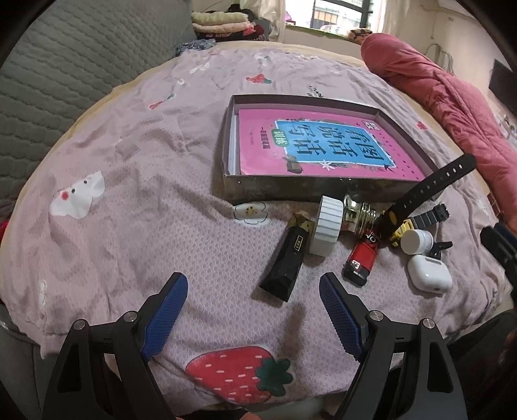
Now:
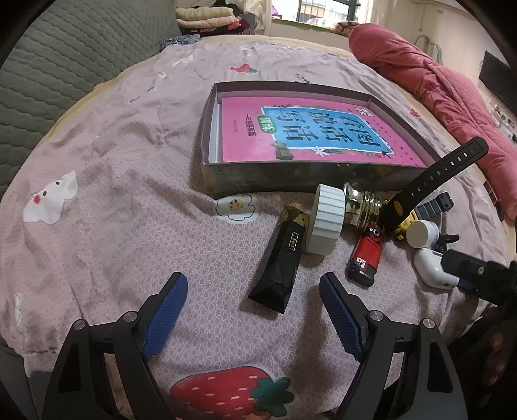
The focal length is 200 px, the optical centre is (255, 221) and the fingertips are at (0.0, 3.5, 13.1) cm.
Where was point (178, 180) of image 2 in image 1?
[201, 186]
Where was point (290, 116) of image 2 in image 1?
[301, 130]
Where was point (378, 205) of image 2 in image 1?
[374, 215]
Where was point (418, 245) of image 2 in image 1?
[411, 252]
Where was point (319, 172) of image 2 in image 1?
[324, 184]
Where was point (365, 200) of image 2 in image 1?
[362, 210]
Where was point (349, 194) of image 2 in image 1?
[348, 205]
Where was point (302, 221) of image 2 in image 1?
[307, 227]
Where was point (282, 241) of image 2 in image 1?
[289, 242]
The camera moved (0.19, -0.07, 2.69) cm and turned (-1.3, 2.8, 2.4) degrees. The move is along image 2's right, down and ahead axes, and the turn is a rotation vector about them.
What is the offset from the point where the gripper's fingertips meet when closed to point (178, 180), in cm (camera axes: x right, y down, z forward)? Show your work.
Same point in image 1: (201, 186)
Lens distortion: too large to triangulate
Depth by eye ≈ 16.3 cm
Right of the camera ≈ -6.7 cm
Down from the camera ≈ -3.6 cm
Offset = (right, down, depth) − fingertips = (-6.7, -3.6, 16.3) − (0.0, 3.5, 13.1) = (-6.7, -7.1, 3.2) cm
Is that point where the fingertips would close? no
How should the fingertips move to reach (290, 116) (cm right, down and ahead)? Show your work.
Same point in image 1: (301, 130)
Lens distortion: too large to triangulate
Depth by eye ≈ 24.7 cm
Right of the camera ≈ 4.8 cm
Down from the camera ≈ -14.6 cm
Offset = (right, down, depth) − fingertips = (4.8, -14.6, 24.7) − (0.0, 3.5, 13.1) = (4.8, -18.1, 11.6) cm
Is that point where the fingertips would close? no
